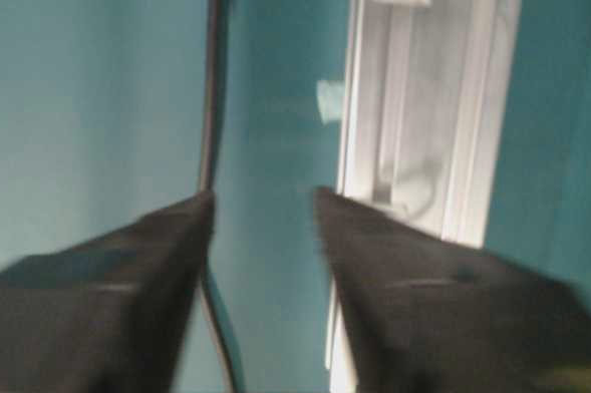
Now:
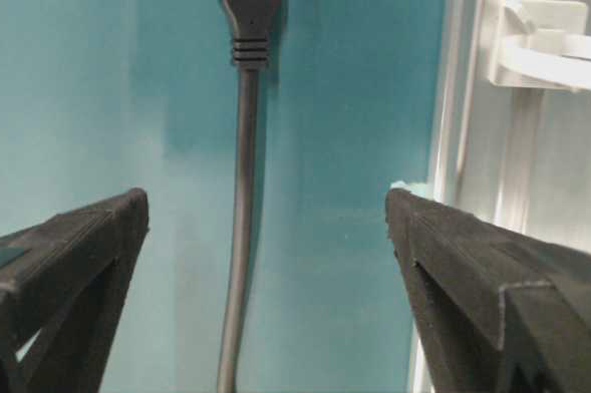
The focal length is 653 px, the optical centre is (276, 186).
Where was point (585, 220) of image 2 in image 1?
[445, 97]
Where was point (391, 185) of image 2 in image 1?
[317, 86]
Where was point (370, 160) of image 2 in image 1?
[303, 63]
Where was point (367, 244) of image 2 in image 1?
[302, 127]
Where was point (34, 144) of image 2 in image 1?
[63, 47]
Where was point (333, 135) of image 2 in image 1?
[276, 44]
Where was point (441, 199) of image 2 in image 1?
[350, 87]
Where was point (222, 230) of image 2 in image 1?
[197, 114]
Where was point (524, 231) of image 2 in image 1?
[403, 105]
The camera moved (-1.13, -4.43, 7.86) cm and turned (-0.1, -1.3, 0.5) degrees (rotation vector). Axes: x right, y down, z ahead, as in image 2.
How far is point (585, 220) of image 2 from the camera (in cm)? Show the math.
Same point in image 1: (445, 97)
Lens distortion: small
Without the rotation = (445, 97) rotated by (0.1, 1.3, -0.5) degrees = (460, 94)
Shift in y = 94 - 220 = -126 px
Pixels from centre = 94 - 186 = -92 px
Depth = (focal length * move down - pixels from centre * move ahead) / shift = (653 * (-4.43) - (-92) * 7.86) / (-126) = (-2892.79 - (-723.12)) / (-126) = -2169.67 / (-126) = 17.2 cm
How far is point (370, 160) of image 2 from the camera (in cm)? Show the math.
Same point in image 1: (303, 63)
Lens distortion: small
Without the rotation = (303, 63) rotated by (0.1, 1.3, -0.5) degrees = (317, 61)
Shift in y = 61 - 160 = -99 px
Pixels from centre = 61 - 186 = -125 px
Depth = (focal length * move down - pixels from centre * move ahead) / shift = (653 * (-4.43) - (-125) * 7.86) / (-99) = (-2892.79 - (-982.5)) / (-99) = -1910.29 / (-99) = 19.3 cm
